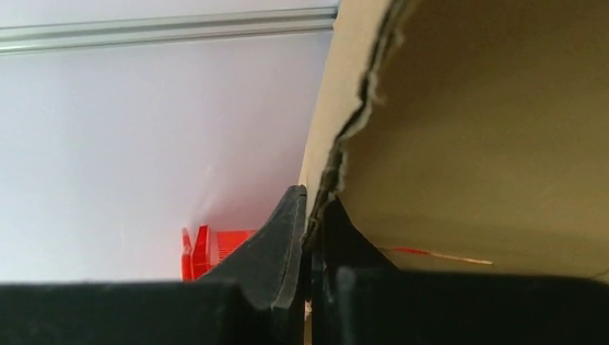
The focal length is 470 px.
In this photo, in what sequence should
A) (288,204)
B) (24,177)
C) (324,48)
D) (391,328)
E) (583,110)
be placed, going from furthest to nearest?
(324,48) > (24,177) > (583,110) > (288,204) > (391,328)

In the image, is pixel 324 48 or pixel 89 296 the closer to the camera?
pixel 89 296

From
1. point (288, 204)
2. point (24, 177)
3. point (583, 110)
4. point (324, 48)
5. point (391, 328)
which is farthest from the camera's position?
point (324, 48)

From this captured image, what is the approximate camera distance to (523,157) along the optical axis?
179 millimetres

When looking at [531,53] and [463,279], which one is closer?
[463,279]

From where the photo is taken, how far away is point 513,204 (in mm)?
208

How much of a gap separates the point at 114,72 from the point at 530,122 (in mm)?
666

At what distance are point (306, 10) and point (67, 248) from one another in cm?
50.6

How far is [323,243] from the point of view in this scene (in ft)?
0.32

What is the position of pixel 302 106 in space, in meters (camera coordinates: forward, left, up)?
(0.756, 0.003, 0.107)

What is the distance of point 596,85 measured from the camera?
149 mm

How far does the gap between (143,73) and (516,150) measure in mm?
642

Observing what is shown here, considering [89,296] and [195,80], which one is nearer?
[89,296]

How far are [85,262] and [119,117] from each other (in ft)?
0.71

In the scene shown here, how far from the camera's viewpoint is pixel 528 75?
5.81 inches

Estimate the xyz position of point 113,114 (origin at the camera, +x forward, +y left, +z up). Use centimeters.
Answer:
(70.2, 28.7, 8.8)

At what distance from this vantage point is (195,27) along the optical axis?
2.332ft

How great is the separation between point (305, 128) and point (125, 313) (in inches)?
28.59

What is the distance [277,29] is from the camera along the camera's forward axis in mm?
741

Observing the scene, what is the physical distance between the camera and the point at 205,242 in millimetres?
547

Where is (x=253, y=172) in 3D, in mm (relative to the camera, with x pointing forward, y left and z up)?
(739, 80, 1)

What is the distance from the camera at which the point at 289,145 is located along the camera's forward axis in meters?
0.75

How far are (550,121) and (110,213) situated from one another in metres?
0.66
